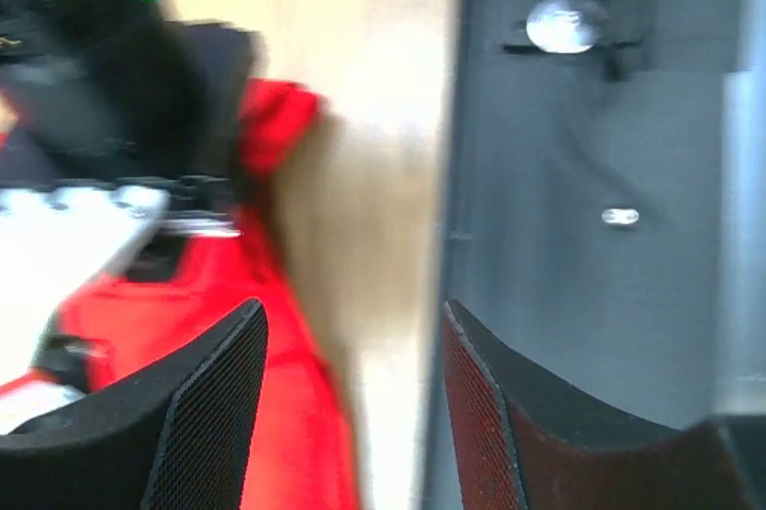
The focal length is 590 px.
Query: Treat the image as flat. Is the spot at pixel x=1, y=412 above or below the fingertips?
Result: below
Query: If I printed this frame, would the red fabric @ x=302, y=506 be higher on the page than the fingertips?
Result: no
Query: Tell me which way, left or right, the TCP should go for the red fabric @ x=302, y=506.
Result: left
